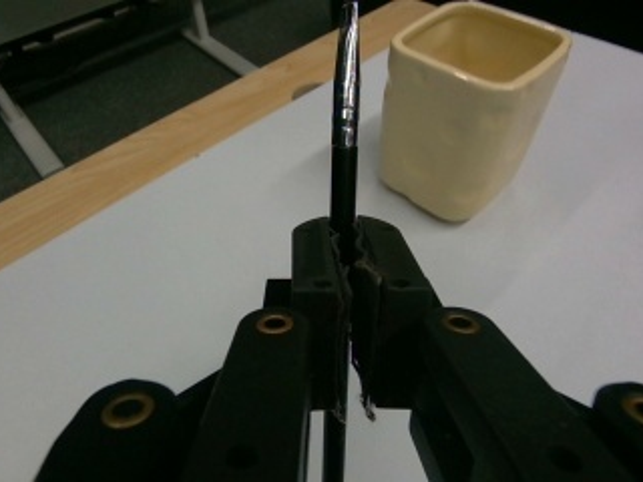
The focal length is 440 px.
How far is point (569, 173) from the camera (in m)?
0.33
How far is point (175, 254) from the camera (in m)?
0.30
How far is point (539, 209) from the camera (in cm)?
31.2
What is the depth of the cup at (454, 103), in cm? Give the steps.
True size ≈ 9.7 cm
Edges: (388, 76), (531, 136)
Apparent size = √((531 − 388)² + (136 − 76)²) = 155 px
Distance = focal length × true size ÷ apparent size = 440 × 9.7 ÷ 155 = 27.5 cm
